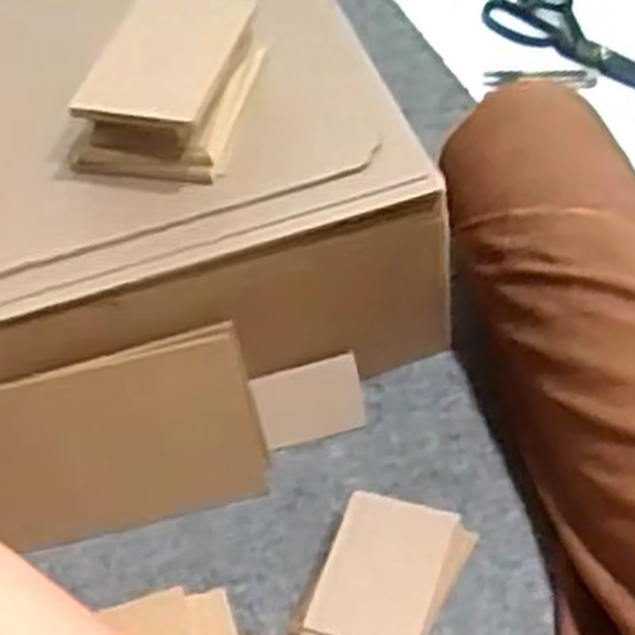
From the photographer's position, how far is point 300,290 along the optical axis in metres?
0.696

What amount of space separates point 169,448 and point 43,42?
29.7cm

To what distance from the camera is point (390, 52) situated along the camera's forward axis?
103.8 cm

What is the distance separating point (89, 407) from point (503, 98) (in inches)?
14.54

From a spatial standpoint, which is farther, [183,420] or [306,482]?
[306,482]

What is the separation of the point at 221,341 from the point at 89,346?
0.080 metres

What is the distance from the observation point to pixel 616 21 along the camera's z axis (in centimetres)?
104.5

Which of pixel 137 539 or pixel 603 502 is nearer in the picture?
pixel 603 502

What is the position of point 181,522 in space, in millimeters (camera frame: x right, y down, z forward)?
(-91, 138, 718)

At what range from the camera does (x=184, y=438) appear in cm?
66.5

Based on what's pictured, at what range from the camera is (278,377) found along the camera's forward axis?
0.749 metres

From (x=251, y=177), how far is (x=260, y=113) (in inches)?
2.29

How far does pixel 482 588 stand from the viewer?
26.06 inches

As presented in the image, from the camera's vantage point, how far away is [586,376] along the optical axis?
637 mm

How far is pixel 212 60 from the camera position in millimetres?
682

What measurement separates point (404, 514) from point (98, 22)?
1.277 ft

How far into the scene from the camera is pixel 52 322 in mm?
649

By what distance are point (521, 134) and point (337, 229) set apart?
180mm

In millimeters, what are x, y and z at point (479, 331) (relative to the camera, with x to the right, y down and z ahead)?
(114, 11, 753)

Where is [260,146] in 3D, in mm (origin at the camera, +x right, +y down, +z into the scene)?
(-35, -107, 709)
